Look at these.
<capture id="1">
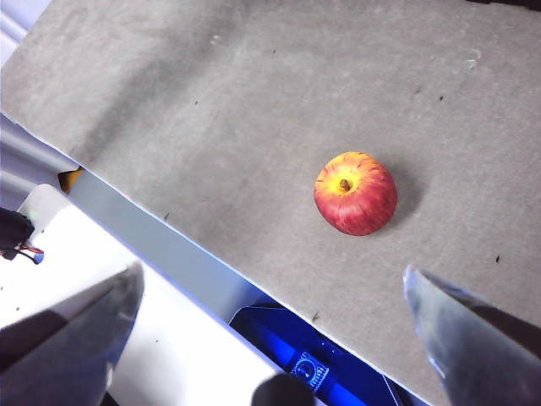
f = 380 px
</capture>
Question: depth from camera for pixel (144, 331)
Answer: 0.414 m

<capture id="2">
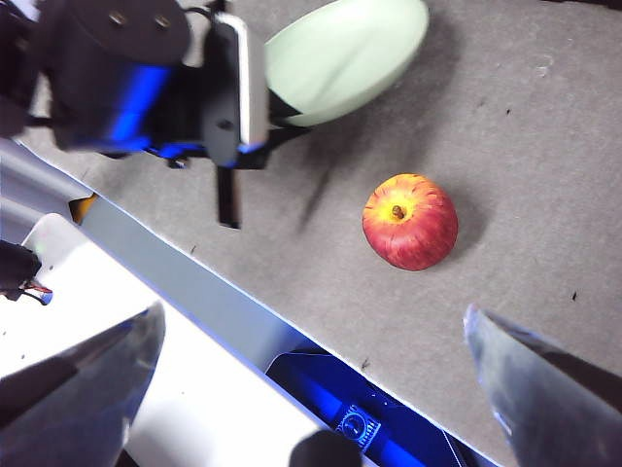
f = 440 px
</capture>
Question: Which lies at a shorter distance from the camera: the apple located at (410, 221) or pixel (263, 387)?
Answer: the apple located at (410, 221)

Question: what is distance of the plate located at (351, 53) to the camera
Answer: 0.408 m

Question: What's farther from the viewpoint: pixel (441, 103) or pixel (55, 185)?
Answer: pixel (55, 185)

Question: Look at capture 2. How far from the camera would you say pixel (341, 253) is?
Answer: 0.395 m

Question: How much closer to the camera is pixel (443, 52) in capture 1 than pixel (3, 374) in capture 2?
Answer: 0.096 m

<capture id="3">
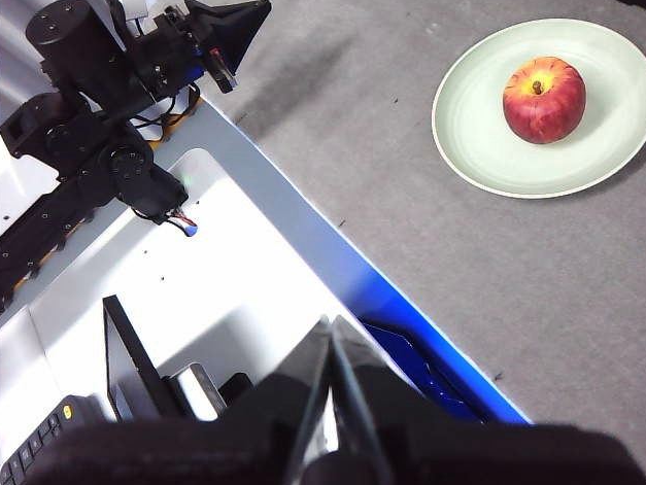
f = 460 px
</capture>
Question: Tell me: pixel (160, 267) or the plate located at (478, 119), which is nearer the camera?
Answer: the plate located at (478, 119)

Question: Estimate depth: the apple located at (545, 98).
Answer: 0.397 m

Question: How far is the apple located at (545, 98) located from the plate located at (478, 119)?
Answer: 0.096 m

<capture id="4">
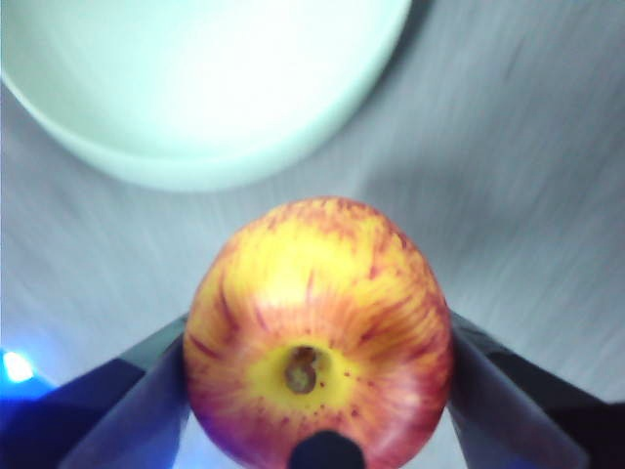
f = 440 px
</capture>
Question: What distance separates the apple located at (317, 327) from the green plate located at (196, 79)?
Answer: 0.159 m

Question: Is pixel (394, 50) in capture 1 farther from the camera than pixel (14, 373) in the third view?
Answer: no

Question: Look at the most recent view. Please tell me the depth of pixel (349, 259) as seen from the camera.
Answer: 0.090 m

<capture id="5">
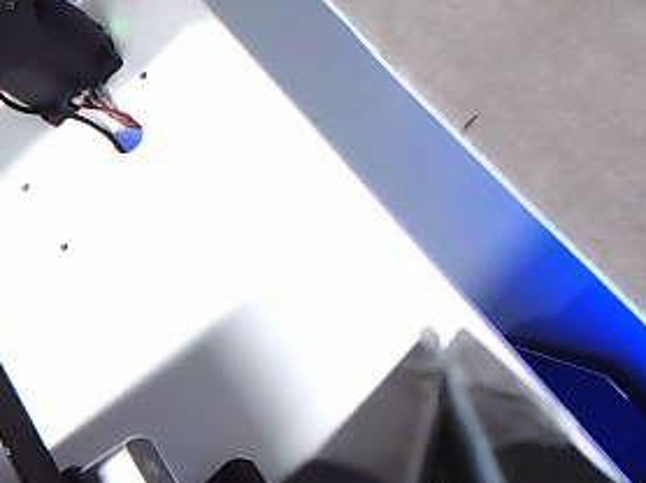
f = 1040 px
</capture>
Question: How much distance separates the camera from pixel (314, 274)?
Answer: 0.517 m

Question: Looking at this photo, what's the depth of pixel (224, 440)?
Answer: 0.515 m

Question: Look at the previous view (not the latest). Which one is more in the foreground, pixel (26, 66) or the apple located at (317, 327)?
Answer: the apple located at (317, 327)

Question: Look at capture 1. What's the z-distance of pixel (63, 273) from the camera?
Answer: 0.485 m

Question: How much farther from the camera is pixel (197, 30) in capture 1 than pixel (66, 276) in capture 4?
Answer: 0.330 m

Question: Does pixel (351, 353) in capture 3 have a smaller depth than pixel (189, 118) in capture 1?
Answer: yes

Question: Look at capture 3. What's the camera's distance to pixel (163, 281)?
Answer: 0.570 m

